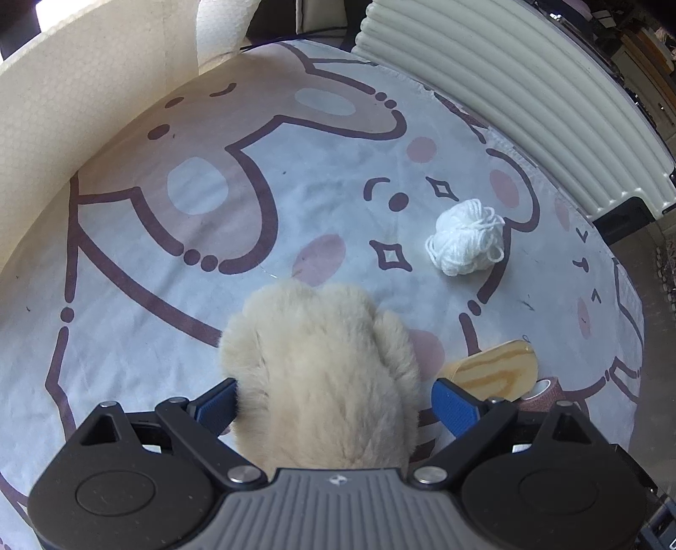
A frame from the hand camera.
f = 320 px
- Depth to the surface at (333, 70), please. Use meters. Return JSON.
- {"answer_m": 0.297}
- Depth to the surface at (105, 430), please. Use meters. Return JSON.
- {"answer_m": 0.074}
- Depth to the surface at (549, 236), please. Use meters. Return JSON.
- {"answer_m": 0.299}
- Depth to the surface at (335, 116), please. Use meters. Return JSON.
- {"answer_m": 0.275}
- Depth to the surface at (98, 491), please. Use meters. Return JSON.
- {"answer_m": 0.043}
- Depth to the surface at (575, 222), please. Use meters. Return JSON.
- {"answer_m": 0.316}
